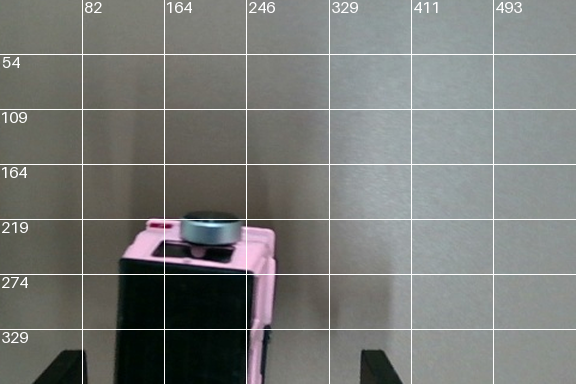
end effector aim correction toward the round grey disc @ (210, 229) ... Left by 0.3 cm, up by 5.0 cm.
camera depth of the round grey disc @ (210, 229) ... 14.5 cm.
